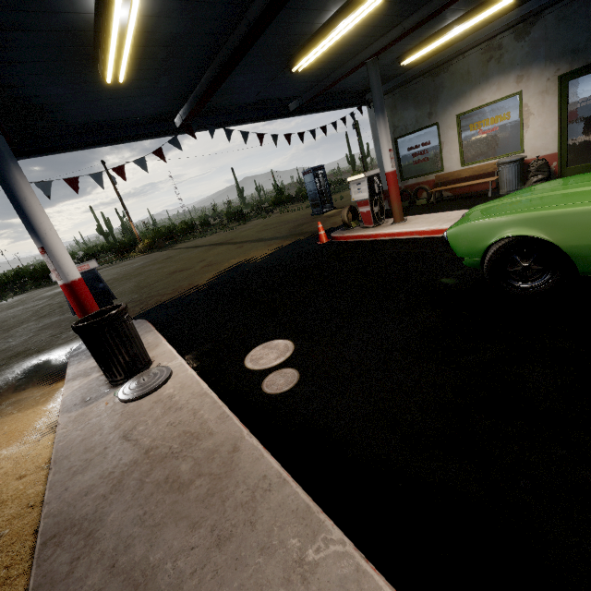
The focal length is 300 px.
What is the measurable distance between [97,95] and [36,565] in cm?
643

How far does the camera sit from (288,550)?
4.91ft

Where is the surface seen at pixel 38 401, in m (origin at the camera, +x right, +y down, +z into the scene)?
(-3.96, 1.63, 4.55)

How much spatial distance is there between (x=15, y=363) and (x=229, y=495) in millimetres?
7526

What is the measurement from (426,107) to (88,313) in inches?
445

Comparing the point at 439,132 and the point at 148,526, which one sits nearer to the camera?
the point at 148,526

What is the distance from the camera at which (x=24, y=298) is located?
17.2 m

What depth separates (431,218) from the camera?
24.7 ft

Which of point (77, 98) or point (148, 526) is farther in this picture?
point (77, 98)

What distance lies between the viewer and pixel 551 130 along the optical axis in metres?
7.75

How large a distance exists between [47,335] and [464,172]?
13.5 metres

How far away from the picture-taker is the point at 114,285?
13477mm

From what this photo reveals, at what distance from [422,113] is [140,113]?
8740 millimetres

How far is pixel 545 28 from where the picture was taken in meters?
7.10

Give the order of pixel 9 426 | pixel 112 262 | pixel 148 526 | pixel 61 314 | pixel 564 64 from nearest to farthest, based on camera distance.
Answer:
pixel 148 526, pixel 9 426, pixel 564 64, pixel 61 314, pixel 112 262

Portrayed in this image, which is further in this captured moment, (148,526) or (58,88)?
(58,88)

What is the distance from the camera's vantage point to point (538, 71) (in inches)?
295

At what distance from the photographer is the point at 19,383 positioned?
18.1 ft

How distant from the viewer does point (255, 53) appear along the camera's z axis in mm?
5406

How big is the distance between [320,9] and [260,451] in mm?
6237

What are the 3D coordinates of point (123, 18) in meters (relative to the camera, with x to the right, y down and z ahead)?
(-1.98, -3.20, 3.40)

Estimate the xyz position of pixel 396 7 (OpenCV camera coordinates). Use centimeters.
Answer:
(184, -522, 536)

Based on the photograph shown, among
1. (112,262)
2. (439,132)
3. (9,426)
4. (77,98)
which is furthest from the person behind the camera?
(112,262)
